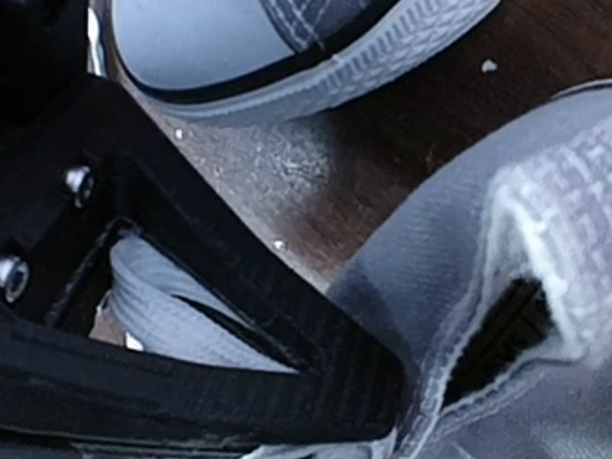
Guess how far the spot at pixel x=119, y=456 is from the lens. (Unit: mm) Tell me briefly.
From the viewpoint of this photo, the spot at pixel x=119, y=456 is 92 millimeters away.
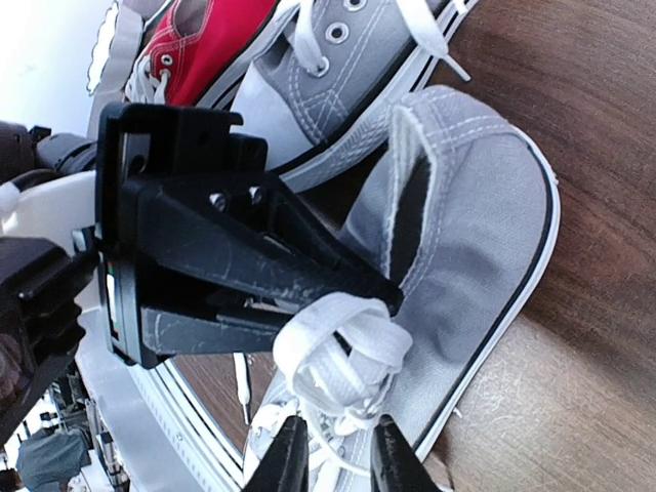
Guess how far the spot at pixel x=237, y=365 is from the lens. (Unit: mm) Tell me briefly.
From the viewpoint of this photo, the spot at pixel x=237, y=365 is 243 millimeters away.
